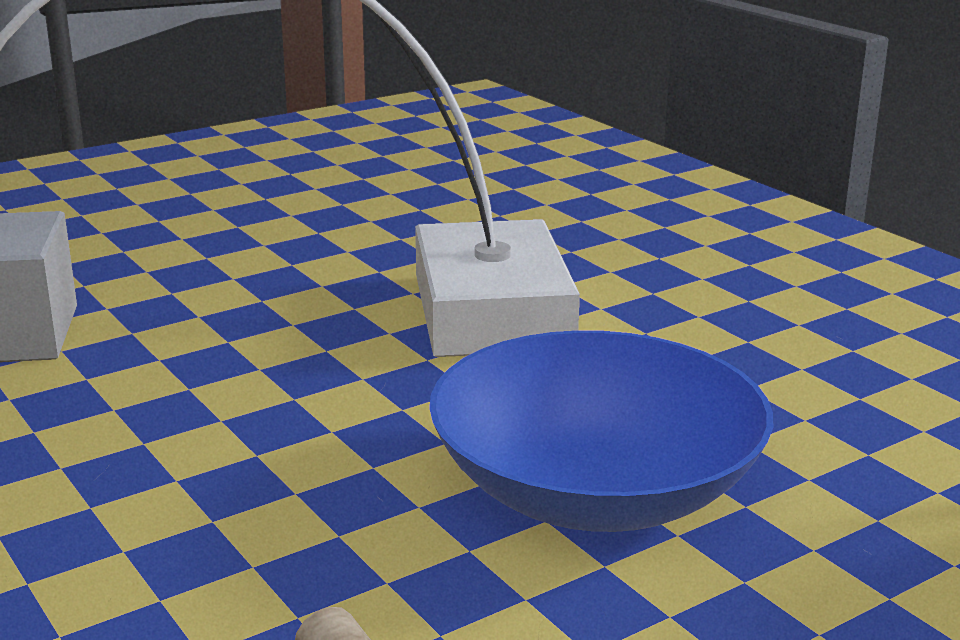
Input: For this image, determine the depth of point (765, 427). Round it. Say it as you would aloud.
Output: Fifty-nine centimetres
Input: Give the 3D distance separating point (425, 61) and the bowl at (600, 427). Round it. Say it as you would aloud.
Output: Twenty-five centimetres
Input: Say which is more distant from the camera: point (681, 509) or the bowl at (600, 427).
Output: The bowl at (600, 427)
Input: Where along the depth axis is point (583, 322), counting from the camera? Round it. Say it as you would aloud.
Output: Seventy-nine centimetres
